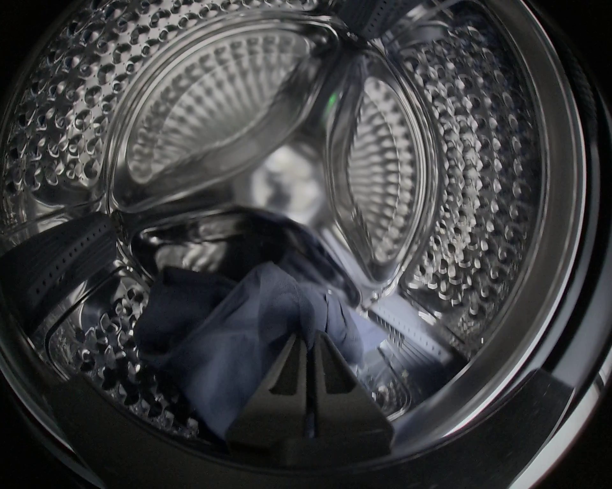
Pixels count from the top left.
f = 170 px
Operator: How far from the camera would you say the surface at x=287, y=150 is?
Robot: 157 millimeters
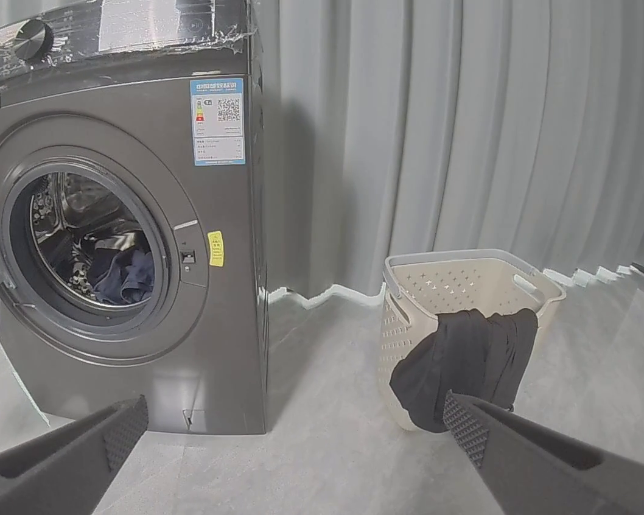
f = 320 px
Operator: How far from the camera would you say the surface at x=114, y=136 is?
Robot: 351 millimeters
